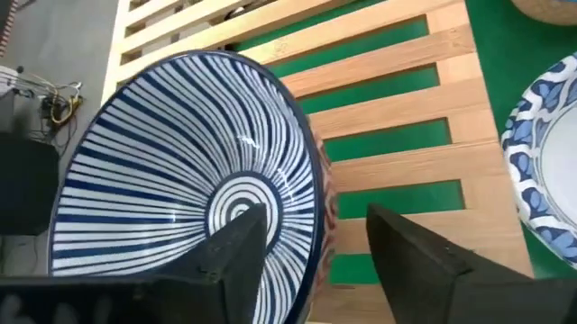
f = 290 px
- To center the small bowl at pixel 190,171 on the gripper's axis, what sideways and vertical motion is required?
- Roughly 5.9 cm to the left and 0.4 cm up.
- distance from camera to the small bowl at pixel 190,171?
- Maybe 14.2 cm.
